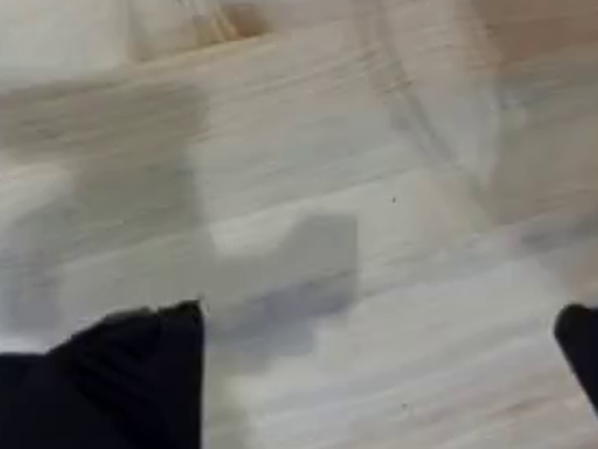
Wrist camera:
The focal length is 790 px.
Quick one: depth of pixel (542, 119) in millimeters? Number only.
486
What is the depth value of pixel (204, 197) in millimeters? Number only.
424
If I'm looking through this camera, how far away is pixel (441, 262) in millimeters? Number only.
473
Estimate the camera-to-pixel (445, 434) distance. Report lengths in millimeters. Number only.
483
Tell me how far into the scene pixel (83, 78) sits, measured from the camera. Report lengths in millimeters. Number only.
399
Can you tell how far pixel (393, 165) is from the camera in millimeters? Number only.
458
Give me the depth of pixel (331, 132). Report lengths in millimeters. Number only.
444
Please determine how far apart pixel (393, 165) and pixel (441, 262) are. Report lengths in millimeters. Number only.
65
